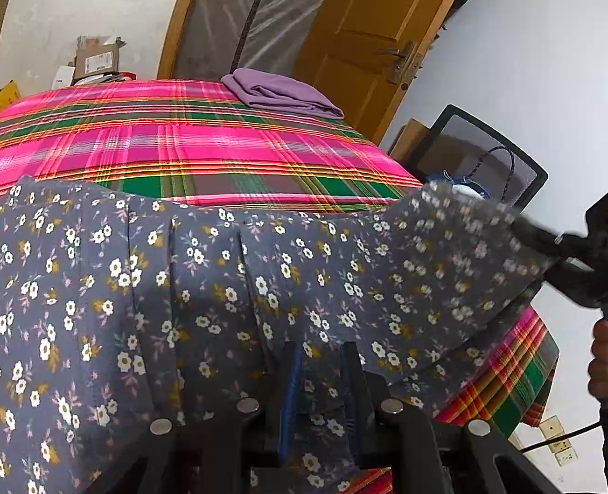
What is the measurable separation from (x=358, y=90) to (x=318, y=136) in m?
0.79

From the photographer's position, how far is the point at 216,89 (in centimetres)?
51.7

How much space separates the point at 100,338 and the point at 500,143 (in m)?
1.01

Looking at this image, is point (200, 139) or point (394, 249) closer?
point (394, 249)

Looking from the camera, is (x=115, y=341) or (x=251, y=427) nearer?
(x=251, y=427)

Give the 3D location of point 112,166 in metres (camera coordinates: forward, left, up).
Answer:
(0.218, 0.181, 0.080)

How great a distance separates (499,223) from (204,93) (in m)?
0.53

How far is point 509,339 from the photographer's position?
211mm

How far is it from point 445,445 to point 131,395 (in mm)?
109

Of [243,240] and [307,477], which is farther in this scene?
[243,240]

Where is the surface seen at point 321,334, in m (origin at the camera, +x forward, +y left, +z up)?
(0.143, -0.009, -0.046)

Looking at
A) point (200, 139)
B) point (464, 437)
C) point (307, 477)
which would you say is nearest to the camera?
point (464, 437)

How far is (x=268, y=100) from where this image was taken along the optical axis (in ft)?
1.56

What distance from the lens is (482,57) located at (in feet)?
2.58

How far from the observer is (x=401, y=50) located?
2.637 ft

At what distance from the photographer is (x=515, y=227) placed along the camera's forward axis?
17.7 cm

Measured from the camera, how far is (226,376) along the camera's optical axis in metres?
0.12

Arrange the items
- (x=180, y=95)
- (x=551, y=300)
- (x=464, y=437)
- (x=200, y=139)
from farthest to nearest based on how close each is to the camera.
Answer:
(x=551, y=300) > (x=180, y=95) > (x=200, y=139) > (x=464, y=437)

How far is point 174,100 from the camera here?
403mm

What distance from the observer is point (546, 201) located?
667 millimetres

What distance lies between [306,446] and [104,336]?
0.324ft

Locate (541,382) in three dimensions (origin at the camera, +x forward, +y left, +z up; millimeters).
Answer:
(182, -232, -127)

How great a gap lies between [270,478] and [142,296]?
98 mm
